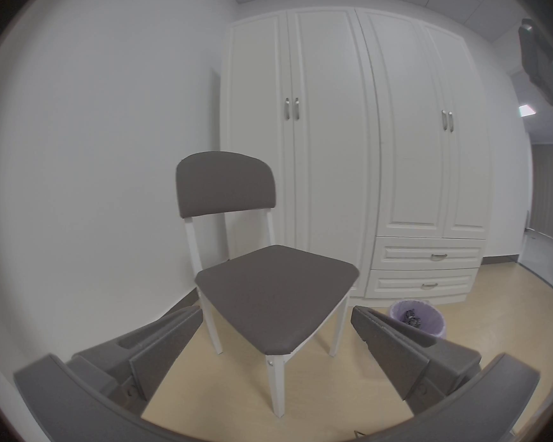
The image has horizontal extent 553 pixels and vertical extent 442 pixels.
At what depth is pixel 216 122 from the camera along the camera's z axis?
105.3 centimetres

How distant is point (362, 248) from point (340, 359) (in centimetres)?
52.1

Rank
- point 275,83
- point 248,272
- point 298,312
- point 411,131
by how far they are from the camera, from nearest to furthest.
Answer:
point 298,312
point 248,272
point 411,131
point 275,83

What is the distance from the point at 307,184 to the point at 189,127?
0.77 metres

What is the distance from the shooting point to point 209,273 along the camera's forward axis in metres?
0.46

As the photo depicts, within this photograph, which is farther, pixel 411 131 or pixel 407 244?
pixel 407 244

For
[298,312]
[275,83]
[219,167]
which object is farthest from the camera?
[275,83]

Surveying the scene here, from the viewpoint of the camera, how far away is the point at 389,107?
1.920 ft

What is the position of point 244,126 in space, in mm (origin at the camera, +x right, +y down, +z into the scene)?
(-164, -485, 775)

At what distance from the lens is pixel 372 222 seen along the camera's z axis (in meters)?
0.72

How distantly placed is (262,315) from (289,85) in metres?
0.93

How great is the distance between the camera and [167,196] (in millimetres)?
744

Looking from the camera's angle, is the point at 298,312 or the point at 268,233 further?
the point at 268,233

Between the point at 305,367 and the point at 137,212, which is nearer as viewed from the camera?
the point at 305,367

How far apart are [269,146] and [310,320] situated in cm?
74.4

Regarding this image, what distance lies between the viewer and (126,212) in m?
0.54

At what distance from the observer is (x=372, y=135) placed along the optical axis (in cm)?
64.0

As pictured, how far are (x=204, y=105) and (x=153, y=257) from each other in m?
0.98

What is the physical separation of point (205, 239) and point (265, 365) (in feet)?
2.57

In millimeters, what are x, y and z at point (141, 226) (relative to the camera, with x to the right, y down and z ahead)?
(-602, 17, 609)

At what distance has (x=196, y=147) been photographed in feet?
2.99

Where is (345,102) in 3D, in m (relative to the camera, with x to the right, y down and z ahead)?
(0.318, -0.551, 0.634)

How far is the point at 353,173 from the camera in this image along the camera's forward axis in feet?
2.30
